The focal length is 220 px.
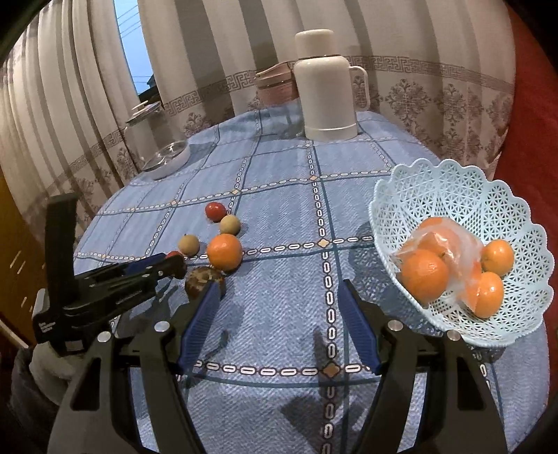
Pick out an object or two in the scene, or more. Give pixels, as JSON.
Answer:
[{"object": "basket", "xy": [464, 196]}]

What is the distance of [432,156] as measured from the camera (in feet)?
1.008

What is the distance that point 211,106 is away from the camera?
0.596 metres

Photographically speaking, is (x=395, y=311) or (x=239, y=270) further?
(x=239, y=270)

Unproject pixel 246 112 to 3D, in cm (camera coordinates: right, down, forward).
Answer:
(-8.3, -32.3, 53.3)

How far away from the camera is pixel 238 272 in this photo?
0.724 feet

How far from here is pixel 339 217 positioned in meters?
0.244

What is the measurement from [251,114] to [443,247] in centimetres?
56.0

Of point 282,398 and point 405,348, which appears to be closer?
point 405,348

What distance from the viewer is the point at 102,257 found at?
299 millimetres

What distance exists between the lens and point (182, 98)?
1.776 feet

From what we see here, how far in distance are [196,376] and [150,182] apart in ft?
1.682

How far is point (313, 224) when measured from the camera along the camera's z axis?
0.804 feet

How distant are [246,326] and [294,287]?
0.183ft

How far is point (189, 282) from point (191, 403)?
0.116m

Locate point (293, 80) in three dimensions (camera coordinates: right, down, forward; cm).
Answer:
(3.6, -31.0, 37.2)

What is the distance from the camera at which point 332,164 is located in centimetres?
32.9
